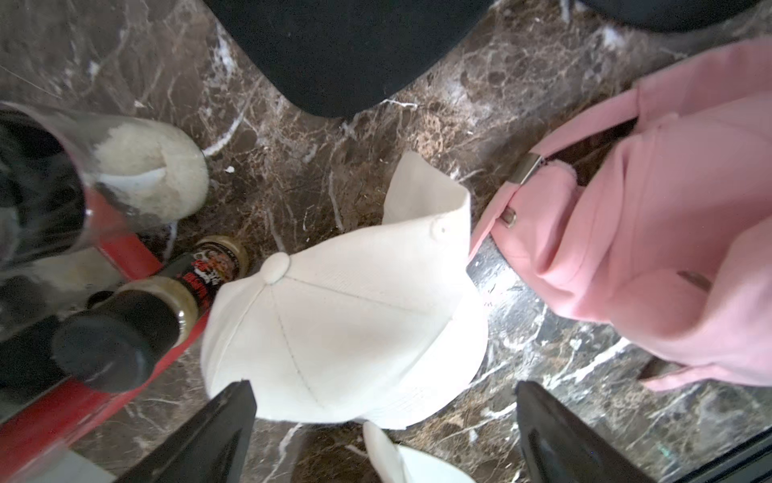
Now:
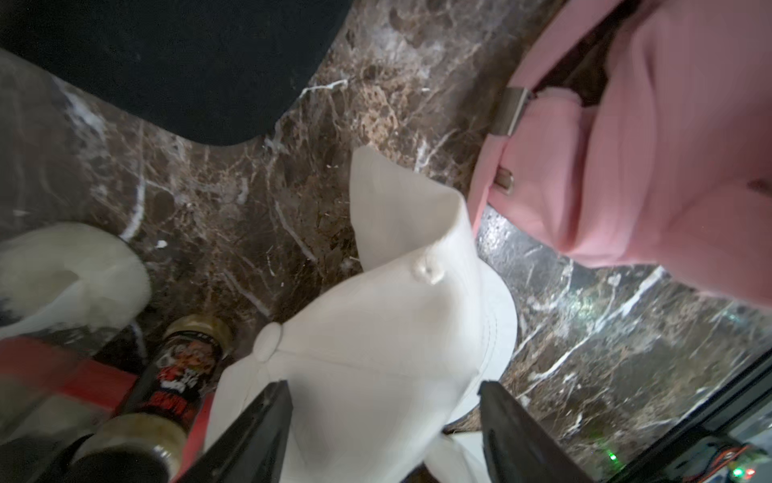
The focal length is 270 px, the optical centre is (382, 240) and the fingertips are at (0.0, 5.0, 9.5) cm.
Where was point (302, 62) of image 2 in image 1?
[399, 78]
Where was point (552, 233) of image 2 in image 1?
[533, 260]
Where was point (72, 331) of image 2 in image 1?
[130, 207]
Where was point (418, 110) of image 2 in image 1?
[460, 145]
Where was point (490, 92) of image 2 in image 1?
[515, 153]
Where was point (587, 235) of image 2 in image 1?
[558, 265]
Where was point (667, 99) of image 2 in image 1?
[631, 192]
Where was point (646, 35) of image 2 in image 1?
[625, 146]
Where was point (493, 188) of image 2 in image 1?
[498, 221]
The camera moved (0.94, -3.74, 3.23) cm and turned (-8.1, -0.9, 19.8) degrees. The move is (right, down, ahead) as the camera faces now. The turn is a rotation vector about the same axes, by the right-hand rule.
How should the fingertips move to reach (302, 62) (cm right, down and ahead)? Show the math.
Same point in image 1: (399, 78)
Lens distortion: small, but non-square pixels can throw off triangulation
Estimated depth ≈ 11.2 cm
Right of the camera ≈ -3.3 cm
Down from the camera ≈ -6.9 cm
Offset = (right, down, depth) - fingertips = (-3.3, -6.9, 11.2) - (0.0, 5.0, 9.5) = (-3.3, -11.9, 1.7) cm
Would the fingertips close on that exact spot? no
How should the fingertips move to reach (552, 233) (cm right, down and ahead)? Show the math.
Same point in image 1: (533, 260)
Lens distortion: small
Corrected for the turn = (533, 260) rotated by (8.1, 0.9, -19.8) degrees = (532, 168)
Disparity in y = 168 - 233 = -65 px
Pixels from centre = 168 - 240 = -72 px
Depth = (focal length · move down - pixels from centre · move ahead) / disparity = (270 · (-3.74) - (-72) · 3.23) / (-65) = (-1009.8 - (-232.56)) / (-65) = -777.24 / (-65) = 12.0 cm
Right of the camera = (x - centre x) · depth / focal length = (552 - 382) · 12.0 / 270 = 7.6 cm
Down from the camera = (y - centre y) · depth / focal length = (233 - 240) · 12.0 / 270 = -0.3 cm
Offset = (right, down, depth) - fingertips = (7.6, -0.3, 12.0) - (0.0, 5.0, 9.5) = (7.6, -5.3, 2.5) cm
Would the fingertips close on that exact spot? no
